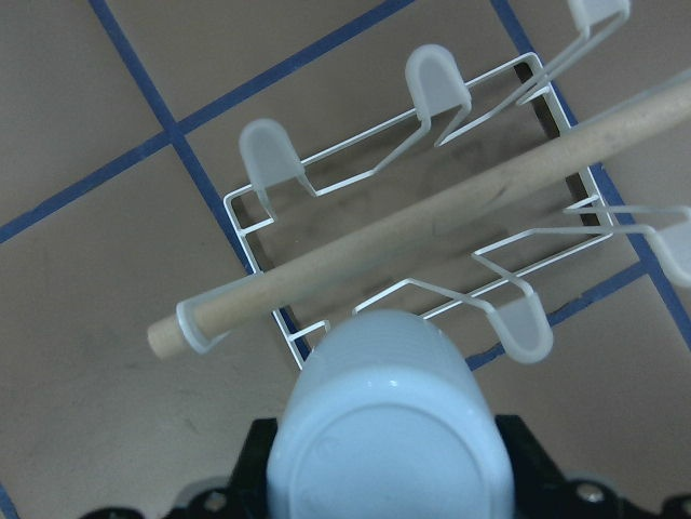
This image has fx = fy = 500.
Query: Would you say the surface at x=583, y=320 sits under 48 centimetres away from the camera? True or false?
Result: true
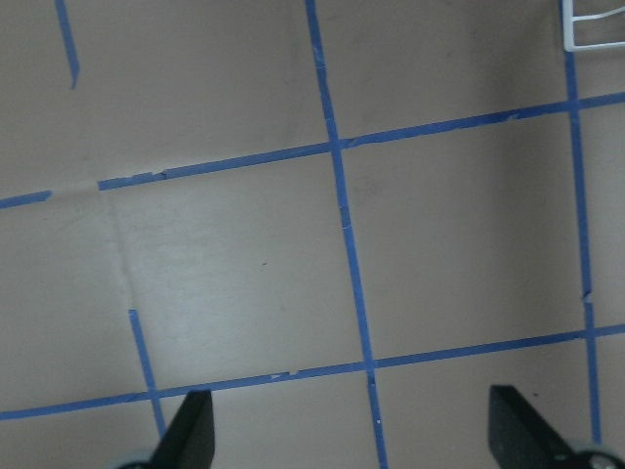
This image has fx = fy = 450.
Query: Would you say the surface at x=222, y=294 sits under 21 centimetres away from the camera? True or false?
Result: false
